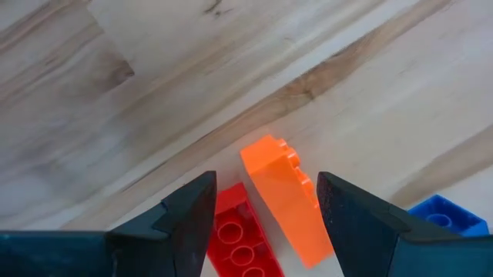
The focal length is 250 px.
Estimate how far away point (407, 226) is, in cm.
6.3
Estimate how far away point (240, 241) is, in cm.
13.1
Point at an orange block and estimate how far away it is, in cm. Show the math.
Pixel: (286, 199)
Endpoints: (259, 140), (326, 258)
Size in the image = sqrt((326 - 259)^2 + (258 - 140)^2) = 136 px
Real size: about 7.0 cm
Depth = focal length * real size / size in the image = 250 * 7.0 / 136 = 12.9 cm
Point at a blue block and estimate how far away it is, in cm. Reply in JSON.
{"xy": [438, 215], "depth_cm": 15.7}
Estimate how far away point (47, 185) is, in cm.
12.8
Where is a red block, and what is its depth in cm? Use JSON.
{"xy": [240, 242], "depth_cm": 13.1}
